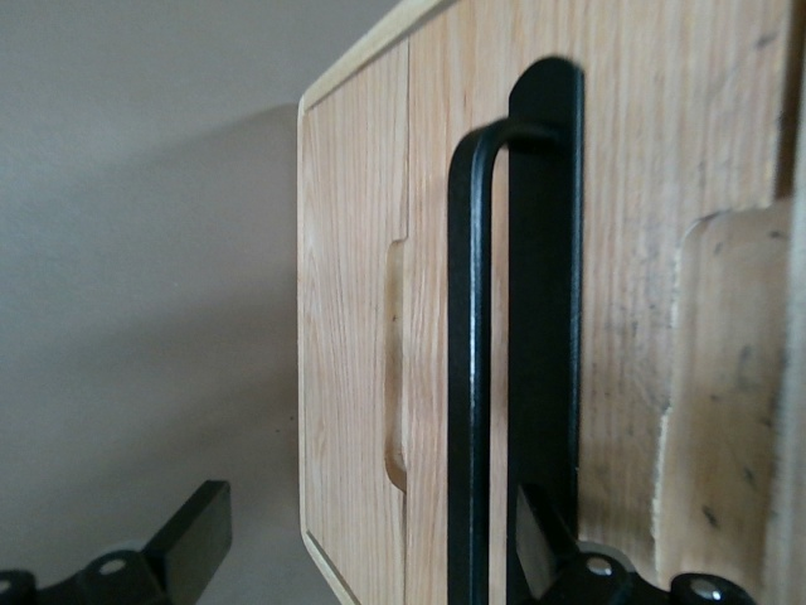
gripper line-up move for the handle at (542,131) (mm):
53 right, 107 up
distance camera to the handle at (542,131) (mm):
147
